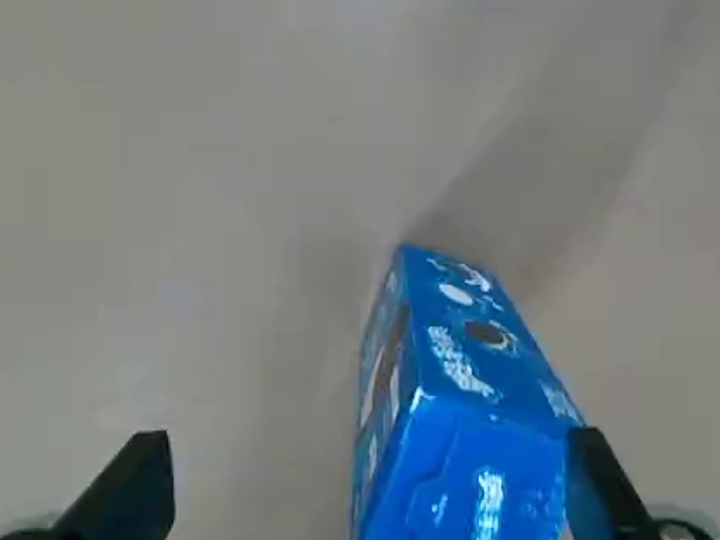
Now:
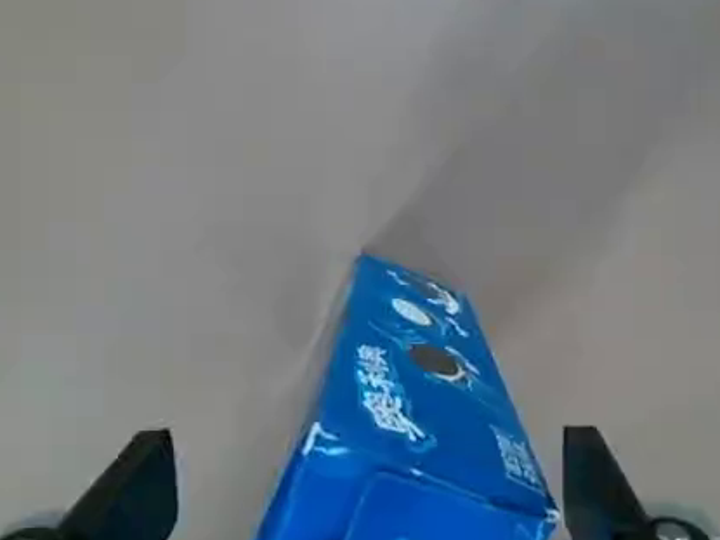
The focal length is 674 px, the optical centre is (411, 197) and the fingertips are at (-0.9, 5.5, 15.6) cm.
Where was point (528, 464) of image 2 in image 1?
[569, 406]
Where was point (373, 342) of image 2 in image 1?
[437, 323]
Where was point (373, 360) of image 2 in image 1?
[441, 337]
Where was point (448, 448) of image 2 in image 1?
[512, 399]
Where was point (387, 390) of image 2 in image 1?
[459, 360]
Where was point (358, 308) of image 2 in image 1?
[416, 295]
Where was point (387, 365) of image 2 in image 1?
[452, 340]
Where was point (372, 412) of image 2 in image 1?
[453, 377]
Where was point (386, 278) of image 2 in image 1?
[428, 266]
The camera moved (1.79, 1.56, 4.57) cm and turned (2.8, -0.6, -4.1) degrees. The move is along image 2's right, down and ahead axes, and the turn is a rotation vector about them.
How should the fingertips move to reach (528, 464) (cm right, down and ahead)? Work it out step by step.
Match in image 1: (569, 406)
Lens distortion: small
Without the rotation = (569, 406) rotated by (-2.8, 0.6, 4.1) degrees = (562, 455)
Disparity in x = 562 - 528 = 34 px
Pixels from centre = 562 - 411 = 151 px
Depth = (focal length · move right - pixels from centre · move ahead) / disparity = (674 · 1.79 - 151 · 4.57) / 34 = (1206.46 - 690.07) / 34 = 516.39 / 34 = 15.2 cm
Right of the camera = (x - centre x) · depth / focal length = (528 - 411) · 15.2 / 674 = 2.6 cm
Down from the camera = (y - centre y) · depth / focal length = (464 - 197) · 15.2 / 674 = 6.0 cm
Offset = (right, down, depth) - fingertips = (2.6, 6.0, 15.2) - (-0.9, 5.5, 15.6) = (3.5, 0.5, -0.4) cm
Would the fingertips close on that exact spot? maybe
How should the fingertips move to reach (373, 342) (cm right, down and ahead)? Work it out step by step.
Match in image 1: (437, 323)
Lens distortion: small
Without the rotation = (437, 323) rotated by (-2.8, 0.6, 4.1) degrees = (434, 359)
Disparity in x = 434 - 373 = 61 px
Pixels from centre = 434 - 411 = 23 px
Depth = (focal length · move right - pixels from centre · move ahead) / disparity = (674 · 1.79 - 23 · 4.57) / 61 = (1206.46 - 105.11) / 61 = 1101.35 / 61 = 18.1 cm
Right of the camera = (x - centre x) · depth / focal length = (373 - 411) · 18.1 / 674 = -1.0 cm
Down from the camera = (y - centre y) · depth / focal length = (342 - 197) · 18.1 / 674 = 3.9 cm
Offset = (right, down, depth) - fingertips = (-1.0, 3.9, 18.1) - (-0.9, 5.5, 15.6) = (-0.1, -1.6, 2.5) cm
Would the fingertips close on that exact spot? no
